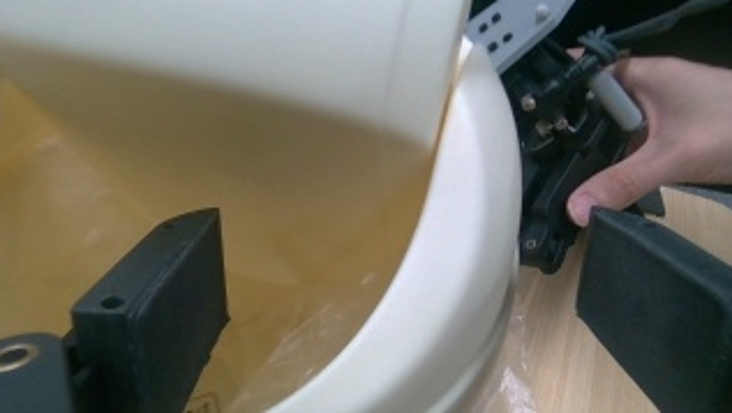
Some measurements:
Please tell me the depth of the surface at (199, 241) as seen from the camera. Use a full sentence.
Seen from the camera, the surface at (199, 241) lies at a depth of 84mm.

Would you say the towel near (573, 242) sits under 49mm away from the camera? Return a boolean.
I can't see the towel here.

Can the camera see the bin right now? Return a boolean.
true

